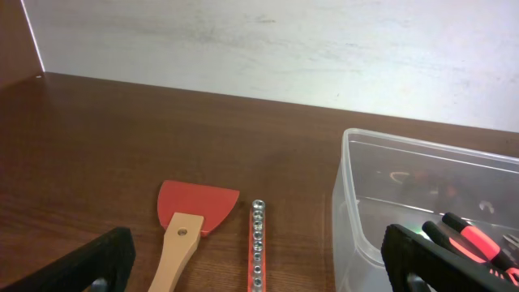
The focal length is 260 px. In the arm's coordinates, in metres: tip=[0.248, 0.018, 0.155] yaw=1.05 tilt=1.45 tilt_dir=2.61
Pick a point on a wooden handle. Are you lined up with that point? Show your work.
Wooden handle: at (184, 227)
Spot straight below the gripper: below the image
Offset right in the image ≈ -0.063 m
Offset up in the image ≈ 0.124 m
Image right, in the arm's axes = (cos(yaw), sin(yaw)) = (cos(1.05), sin(1.05)) = (0.498, 0.867)
Image up, in the arm's axes = (-sin(yaw), cos(yaw)) = (-0.867, 0.498)
Move = offset right × image right + offset up × image up = -0.063 × (0.498, 0.867) + 0.124 × (-0.867, 0.498) = (-0.139, 0.007) m
New position = tip + move = (0.248, 0.018) + (-0.139, 0.007) = (0.109, 0.025) m
Distance to move = √((-0.139)² + 0.007²) = 0.139 m
Lined up (within 0.02 m)? 0.139 ≥ 0.02, so no
